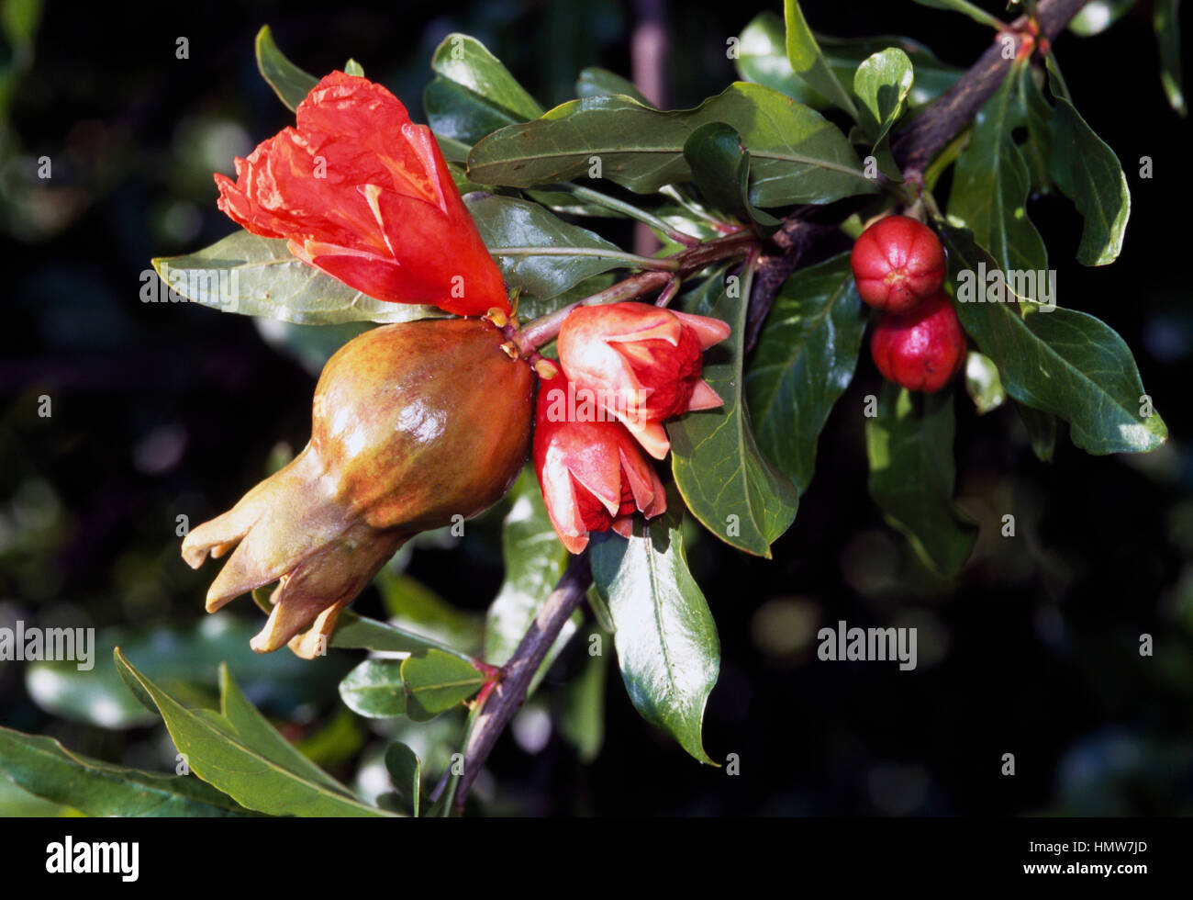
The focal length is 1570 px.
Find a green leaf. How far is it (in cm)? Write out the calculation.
Location: (661, 140)
Edge pixels: (475, 147), (854, 154)
Span in pixels = √((854 − 475)² + (154 − 147)²) = 379 px
True span ≈ 6.2 cm
Depth = focal length × true span ÷ span in pixels = 1570 × 6.2 ÷ 379 = 25.7 cm
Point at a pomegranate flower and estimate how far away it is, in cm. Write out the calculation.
Location: (365, 201)
Edge pixels: (274, 136), (508, 303)
Span in pixels = √((508 − 274)² + (303 − 136)²) = 287 px
True span ≈ 4.2 cm
Depth = focal length × true span ÷ span in pixels = 1570 × 4.2 ÷ 287 = 23.0 cm
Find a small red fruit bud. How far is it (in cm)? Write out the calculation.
Location: (897, 264)
Edge pixels: (872, 306), (921, 223)
Span in pixels = √((921 − 872)² + (306 − 223)²) = 96 px
True span ≈ 1.6 cm
Depth = focal length × true span ÷ span in pixels = 1570 × 1.6 ÷ 96 = 26.2 cm
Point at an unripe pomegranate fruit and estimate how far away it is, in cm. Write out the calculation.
Location: (373, 472)
Edge pixels: (209, 610), (502, 341)
Span in pixels = √((502 − 209)² + (610 − 341)²) = 398 px
True span ≈ 5.9 cm
Depth = focal length × true span ÷ span in pixels = 1570 × 5.9 ÷ 398 = 23.3 cm
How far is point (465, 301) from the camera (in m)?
0.240
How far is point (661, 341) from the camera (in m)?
0.228
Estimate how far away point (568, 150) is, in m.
0.249
